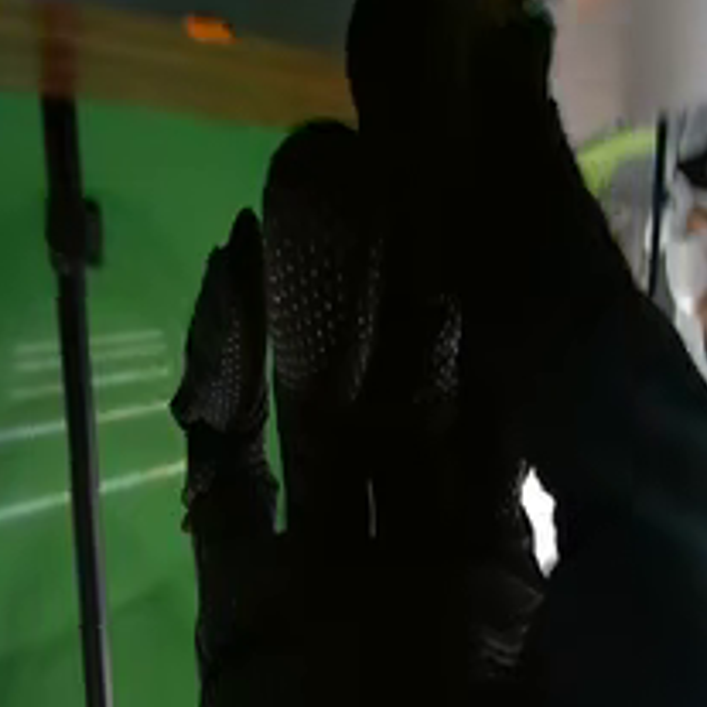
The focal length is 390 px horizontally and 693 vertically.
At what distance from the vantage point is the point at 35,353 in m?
0.97

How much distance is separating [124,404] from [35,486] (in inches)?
8.67

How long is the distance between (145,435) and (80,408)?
879 millimetres

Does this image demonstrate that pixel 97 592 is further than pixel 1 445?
No

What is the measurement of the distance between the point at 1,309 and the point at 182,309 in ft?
1.30

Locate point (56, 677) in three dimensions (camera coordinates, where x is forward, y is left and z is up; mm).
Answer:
(1025, 780, -479)

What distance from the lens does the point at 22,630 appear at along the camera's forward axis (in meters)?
0.98

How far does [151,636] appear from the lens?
1.14 metres

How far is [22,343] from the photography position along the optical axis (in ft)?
3.13

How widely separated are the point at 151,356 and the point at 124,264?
0.16 m

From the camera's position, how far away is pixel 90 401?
321 millimetres

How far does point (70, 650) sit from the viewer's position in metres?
1.04

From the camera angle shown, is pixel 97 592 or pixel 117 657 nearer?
pixel 97 592

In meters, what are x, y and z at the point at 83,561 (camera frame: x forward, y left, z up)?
(0.318, 0.221, -0.096)

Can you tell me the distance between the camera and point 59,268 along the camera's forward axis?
29.2cm

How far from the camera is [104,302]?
3.384 ft

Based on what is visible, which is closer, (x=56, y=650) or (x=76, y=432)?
(x=76, y=432)

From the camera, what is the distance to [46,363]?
0.98 meters

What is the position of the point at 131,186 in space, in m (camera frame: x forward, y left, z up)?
(1.041, 0.596, 0.253)

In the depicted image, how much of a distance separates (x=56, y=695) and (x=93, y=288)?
0.61 m

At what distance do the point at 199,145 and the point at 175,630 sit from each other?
0.82 metres
